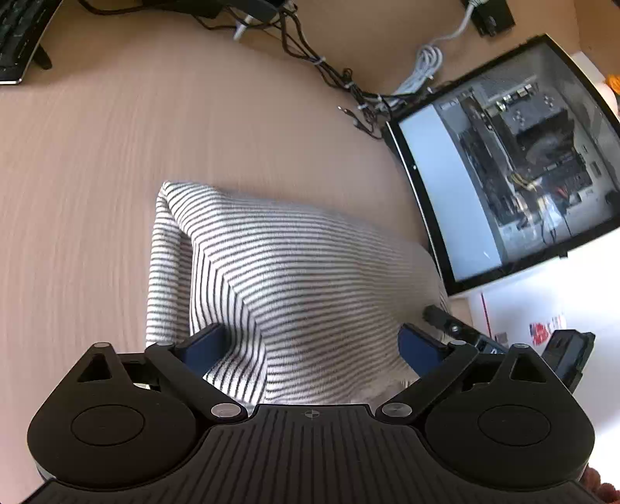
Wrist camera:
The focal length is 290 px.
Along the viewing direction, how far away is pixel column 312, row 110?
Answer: 350 mm
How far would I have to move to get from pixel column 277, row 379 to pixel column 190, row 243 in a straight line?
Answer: 89 mm
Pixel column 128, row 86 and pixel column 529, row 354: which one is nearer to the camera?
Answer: pixel column 529, row 354
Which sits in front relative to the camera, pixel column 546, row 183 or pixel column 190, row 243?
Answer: pixel column 190, row 243
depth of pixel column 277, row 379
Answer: 138 mm
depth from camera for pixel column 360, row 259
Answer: 204 mm
